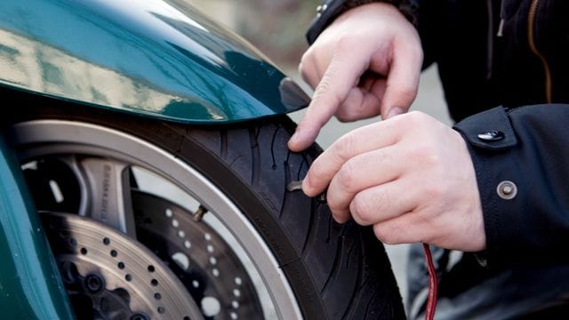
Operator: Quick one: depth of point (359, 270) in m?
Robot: 1.095 metres
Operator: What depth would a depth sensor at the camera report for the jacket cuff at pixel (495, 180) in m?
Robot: 1.046 metres
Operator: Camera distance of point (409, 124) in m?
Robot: 1.037 metres
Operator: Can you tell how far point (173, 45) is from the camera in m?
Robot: 1.084 metres
